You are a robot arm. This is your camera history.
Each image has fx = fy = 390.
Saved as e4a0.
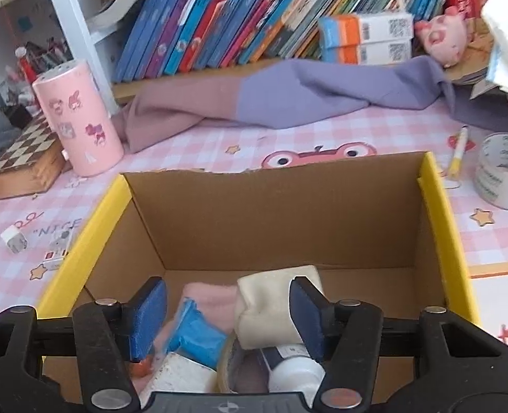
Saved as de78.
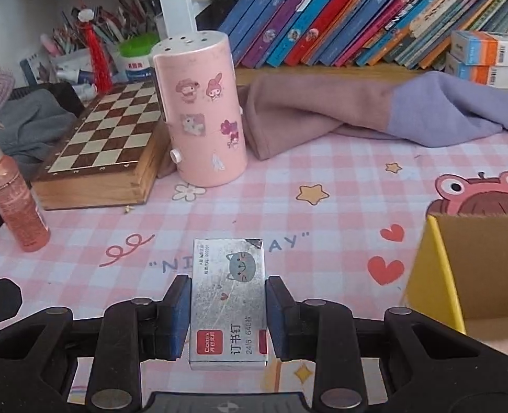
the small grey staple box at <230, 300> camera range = 13.4 centimetres
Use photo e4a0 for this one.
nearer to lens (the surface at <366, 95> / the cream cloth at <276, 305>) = the cream cloth at <276, 305>
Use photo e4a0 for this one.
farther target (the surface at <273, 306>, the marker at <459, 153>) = the marker at <459, 153>
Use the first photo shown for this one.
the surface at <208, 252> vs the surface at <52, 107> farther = the surface at <52, 107>
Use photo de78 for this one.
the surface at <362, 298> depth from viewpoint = 31.5 centimetres
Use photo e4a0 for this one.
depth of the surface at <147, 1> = 61.5 centimetres
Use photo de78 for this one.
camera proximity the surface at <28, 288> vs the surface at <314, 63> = the surface at <28, 288>
